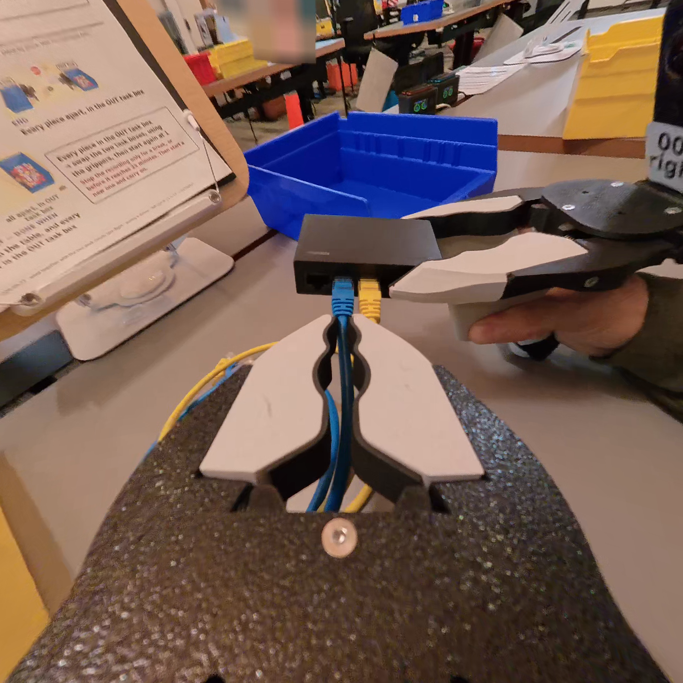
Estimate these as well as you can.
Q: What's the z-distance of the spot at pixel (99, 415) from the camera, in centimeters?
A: 28.1 cm
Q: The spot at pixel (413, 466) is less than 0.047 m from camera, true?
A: no
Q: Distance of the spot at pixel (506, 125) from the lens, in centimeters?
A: 54.0 cm
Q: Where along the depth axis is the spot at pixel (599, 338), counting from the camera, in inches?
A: 7.0 in
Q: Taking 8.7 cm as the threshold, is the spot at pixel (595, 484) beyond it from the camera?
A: yes
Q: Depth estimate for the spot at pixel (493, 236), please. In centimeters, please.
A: 19.0 cm
